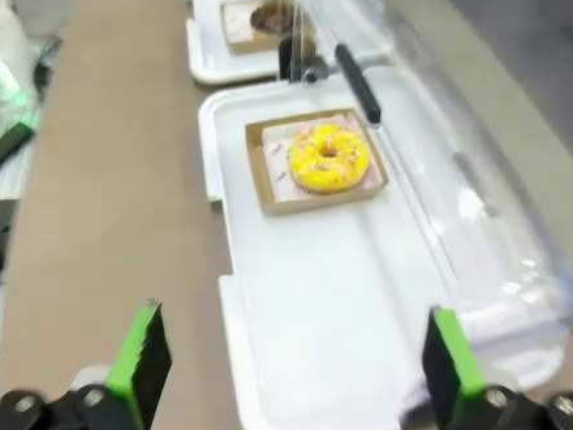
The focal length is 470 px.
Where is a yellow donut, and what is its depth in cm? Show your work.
Position in the image: (327, 155)
Edge pixels: (288, 159), (369, 159)
Span in the image = 369 − 288 = 81 px
True span ≈ 9.1 cm
Distance = focal length × true span ÷ span in the image = 470 × 9.1 ÷ 81 = 52.8 cm
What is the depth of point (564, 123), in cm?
181.0
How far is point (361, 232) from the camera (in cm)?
49.2
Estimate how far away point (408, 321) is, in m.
0.421
